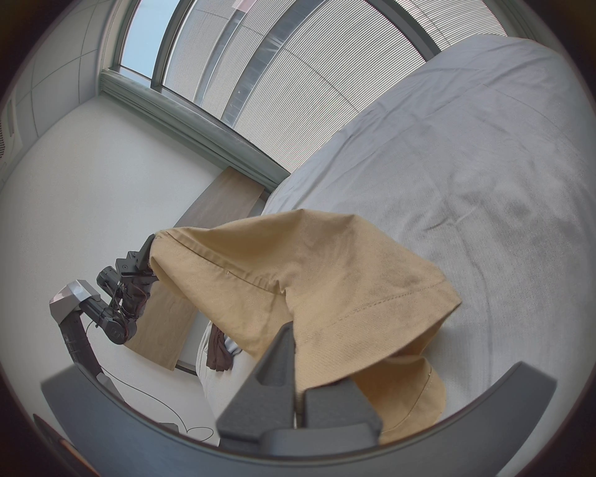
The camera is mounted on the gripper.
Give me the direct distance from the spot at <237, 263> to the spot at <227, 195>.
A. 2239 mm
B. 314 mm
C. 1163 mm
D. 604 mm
C.
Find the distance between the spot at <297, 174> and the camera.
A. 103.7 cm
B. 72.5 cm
A.
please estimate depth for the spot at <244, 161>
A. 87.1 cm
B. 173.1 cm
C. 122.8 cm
C.
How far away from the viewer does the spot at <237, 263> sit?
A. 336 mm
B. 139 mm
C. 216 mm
C.
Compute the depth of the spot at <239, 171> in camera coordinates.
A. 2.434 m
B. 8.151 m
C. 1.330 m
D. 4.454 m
C.
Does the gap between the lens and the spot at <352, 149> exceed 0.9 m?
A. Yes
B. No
B.
